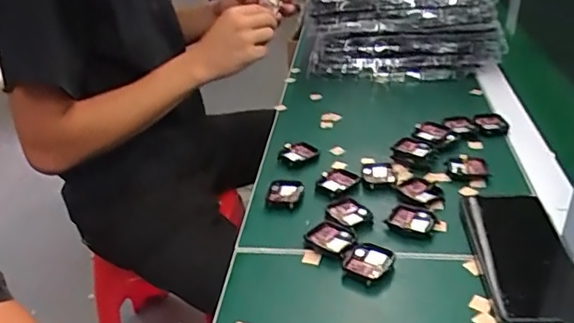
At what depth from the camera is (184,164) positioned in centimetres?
88.0

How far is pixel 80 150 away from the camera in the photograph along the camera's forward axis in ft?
2.566

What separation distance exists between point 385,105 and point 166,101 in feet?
1.071

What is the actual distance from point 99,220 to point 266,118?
0.369 m

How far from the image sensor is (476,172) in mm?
607

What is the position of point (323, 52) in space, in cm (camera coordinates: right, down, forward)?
(6.0, -17.9, 89.1)

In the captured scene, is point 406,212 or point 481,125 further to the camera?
point 481,125

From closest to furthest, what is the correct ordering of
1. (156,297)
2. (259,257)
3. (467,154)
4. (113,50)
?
(259,257) → (467,154) → (113,50) → (156,297)

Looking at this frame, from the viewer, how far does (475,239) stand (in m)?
0.514

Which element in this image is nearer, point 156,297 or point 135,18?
point 135,18

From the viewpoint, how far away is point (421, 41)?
2.794ft

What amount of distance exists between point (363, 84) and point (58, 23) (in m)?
0.460

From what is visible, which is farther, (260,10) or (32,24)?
(260,10)

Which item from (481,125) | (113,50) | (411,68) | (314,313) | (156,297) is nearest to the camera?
(314,313)

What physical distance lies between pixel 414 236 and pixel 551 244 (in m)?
0.119

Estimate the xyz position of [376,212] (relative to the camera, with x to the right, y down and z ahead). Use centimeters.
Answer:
(9.0, 5.2, 54.7)

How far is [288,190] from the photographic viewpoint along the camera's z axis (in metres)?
0.592

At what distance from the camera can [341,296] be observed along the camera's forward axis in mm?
469

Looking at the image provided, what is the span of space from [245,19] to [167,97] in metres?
0.164

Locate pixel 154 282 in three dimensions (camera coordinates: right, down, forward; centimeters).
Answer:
(-21.7, 19.8, 88.9)

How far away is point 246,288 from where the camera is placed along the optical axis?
1.572 ft

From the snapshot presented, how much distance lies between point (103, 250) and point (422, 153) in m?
0.569

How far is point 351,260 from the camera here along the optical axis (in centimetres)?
48.3
